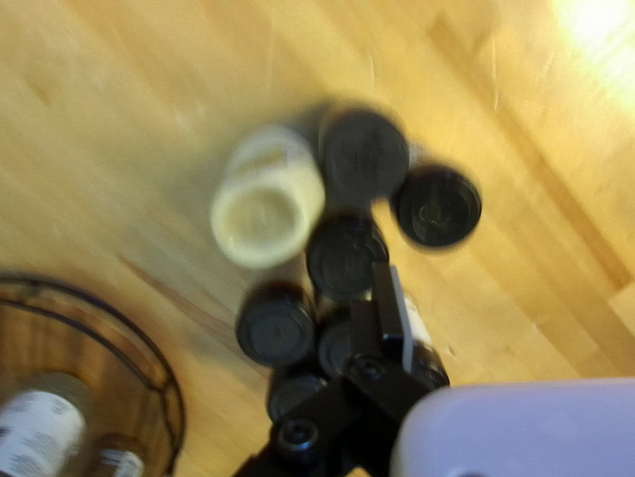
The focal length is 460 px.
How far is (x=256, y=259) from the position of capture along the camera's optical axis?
20.8 centimetres

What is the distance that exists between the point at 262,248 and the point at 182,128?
0.506 feet

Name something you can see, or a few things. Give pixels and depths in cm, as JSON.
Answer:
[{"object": "cream bottle", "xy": [259, 212], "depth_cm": 20.4}]

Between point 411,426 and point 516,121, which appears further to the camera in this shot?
point 516,121

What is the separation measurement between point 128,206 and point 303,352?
0.174m

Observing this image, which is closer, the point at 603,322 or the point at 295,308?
the point at 295,308

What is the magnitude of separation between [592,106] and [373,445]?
0.315 meters

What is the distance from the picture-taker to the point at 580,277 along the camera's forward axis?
14.45 inches

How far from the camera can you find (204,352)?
1.258ft

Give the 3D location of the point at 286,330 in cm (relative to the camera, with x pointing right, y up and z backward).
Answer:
(-1.7, -5.1, -25.6)

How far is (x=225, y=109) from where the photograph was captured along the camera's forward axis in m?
0.317

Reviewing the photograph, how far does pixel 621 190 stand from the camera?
13.49 inches

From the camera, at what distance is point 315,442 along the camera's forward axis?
93mm

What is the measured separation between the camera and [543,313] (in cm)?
37.8

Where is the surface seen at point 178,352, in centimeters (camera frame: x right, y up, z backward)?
(-11.4, -9.4, -38.3)

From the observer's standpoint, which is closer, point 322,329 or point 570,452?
point 570,452

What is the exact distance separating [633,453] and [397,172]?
166 millimetres

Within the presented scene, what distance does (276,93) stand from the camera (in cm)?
31.4
